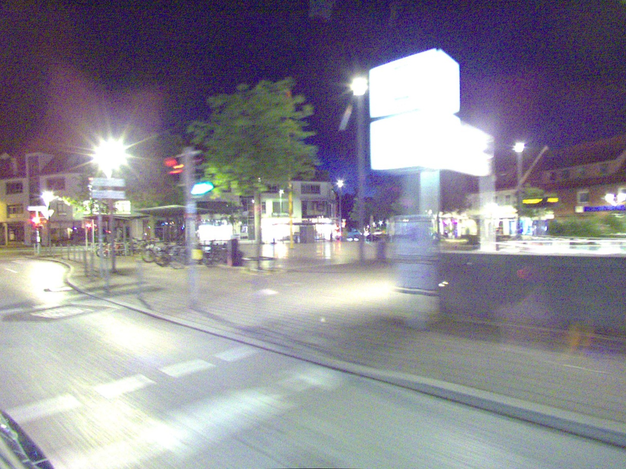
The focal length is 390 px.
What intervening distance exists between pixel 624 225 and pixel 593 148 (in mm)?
32180

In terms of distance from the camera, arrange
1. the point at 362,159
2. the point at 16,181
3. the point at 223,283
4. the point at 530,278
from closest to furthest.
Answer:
the point at 530,278
the point at 223,283
the point at 362,159
the point at 16,181

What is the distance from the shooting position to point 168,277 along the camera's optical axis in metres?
13.2

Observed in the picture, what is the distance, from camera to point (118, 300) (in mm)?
9154

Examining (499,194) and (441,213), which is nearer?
(441,213)

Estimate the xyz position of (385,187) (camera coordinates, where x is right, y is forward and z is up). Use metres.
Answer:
(10.66, 57.08, 6.79)

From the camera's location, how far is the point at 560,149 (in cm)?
4676

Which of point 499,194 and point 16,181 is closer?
point 499,194

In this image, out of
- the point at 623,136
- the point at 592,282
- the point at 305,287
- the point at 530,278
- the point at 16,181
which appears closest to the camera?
the point at 592,282

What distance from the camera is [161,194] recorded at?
2235 centimetres

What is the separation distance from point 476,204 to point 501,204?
4534 mm

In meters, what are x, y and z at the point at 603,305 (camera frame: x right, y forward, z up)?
(3.64, 4.84, -0.86)

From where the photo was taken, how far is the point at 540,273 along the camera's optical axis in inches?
210

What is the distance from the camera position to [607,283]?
15.9 feet

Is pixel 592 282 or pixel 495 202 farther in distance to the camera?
pixel 495 202

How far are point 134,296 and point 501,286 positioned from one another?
8346 millimetres

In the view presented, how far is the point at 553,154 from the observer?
47069mm

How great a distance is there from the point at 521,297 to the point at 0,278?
59.3ft

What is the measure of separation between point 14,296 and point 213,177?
183ft

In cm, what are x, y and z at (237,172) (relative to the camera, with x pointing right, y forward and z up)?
(-262, 1355, 209)

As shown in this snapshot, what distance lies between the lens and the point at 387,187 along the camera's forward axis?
57406 mm

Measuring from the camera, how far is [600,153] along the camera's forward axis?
1576 inches

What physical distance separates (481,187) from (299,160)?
45904mm
